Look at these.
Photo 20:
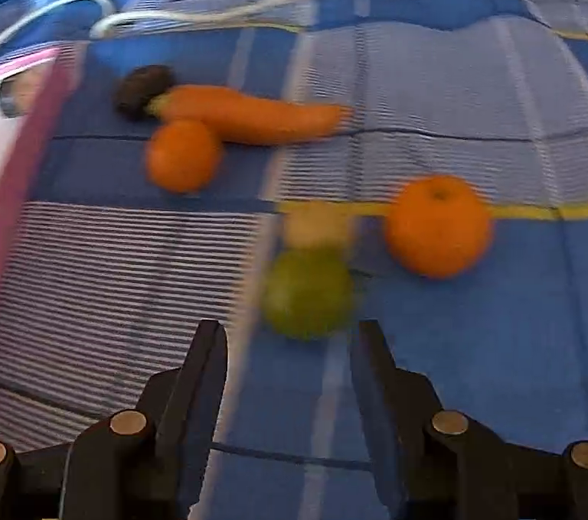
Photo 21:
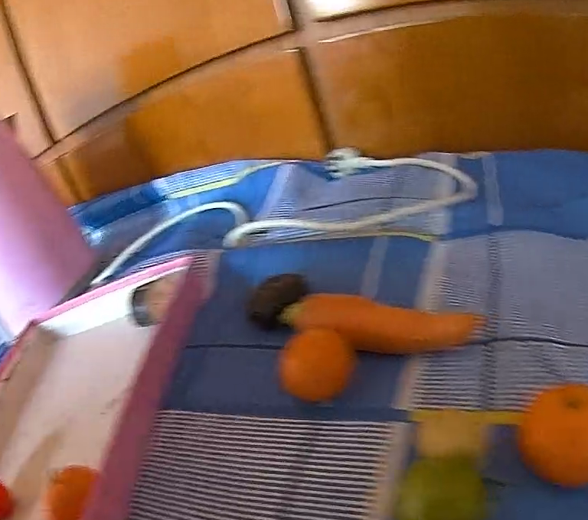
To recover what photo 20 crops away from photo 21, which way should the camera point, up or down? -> up
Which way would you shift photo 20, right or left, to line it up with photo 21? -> right
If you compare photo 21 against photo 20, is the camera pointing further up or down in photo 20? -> down
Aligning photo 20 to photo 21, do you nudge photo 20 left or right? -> right
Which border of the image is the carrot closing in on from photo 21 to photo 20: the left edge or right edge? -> left edge
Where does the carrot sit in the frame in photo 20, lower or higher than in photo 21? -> higher
